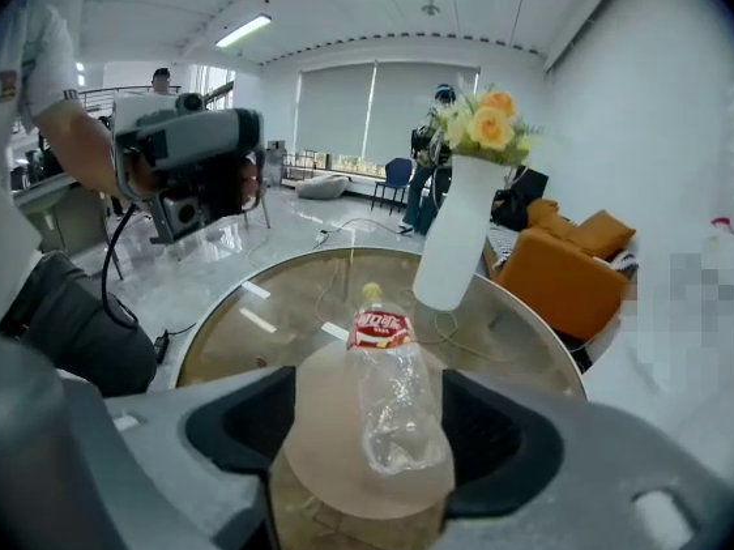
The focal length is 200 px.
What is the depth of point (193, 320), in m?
0.74
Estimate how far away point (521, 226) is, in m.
1.53
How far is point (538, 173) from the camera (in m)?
1.83
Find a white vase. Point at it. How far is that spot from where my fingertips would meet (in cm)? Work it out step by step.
Where the fingertips would meet: pixel (353, 363), depth ≈ 10.7 cm
White vase: pixel (456, 239), depth ≈ 27.8 cm
Ahead = object depth - fingertip depth = 27.8 - 10.7 = 17.1 cm
Right of the fingertips ≈ 14.4 cm
Down from the fingertips ≈ -10.0 cm
Total distance = √(ahead² + right² + down²) = √(17.1² + 14.4² + (-10.0)²) = 24.5 cm
